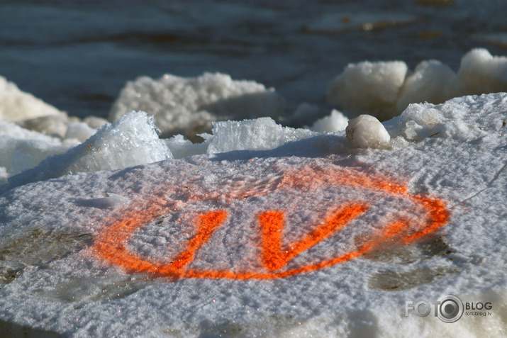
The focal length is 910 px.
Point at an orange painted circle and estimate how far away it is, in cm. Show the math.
Position in the image: (271, 227)
Edges: (92, 250), (444, 205)
Size in the image = √((444 - 92)² + (250 - 205)²) = 355 px
True size ≈ 60.8 cm
Distance from the camera = focal length × true size / size in the image = 910 × 60.8 / 355 = 155.9 cm
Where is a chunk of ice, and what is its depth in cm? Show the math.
Position in the image: (196, 101)
Edges: (113, 104), (283, 100)
Size in the image = √((283 - 113)² + (104 - 100)²) = 170 px
True size ≈ 51.8 cm
Distance from the camera = focal length × true size / size in the image = 910 × 51.8 / 170 = 277.3 cm
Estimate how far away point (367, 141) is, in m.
1.71
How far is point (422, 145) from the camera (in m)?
1.71
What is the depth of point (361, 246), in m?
1.50
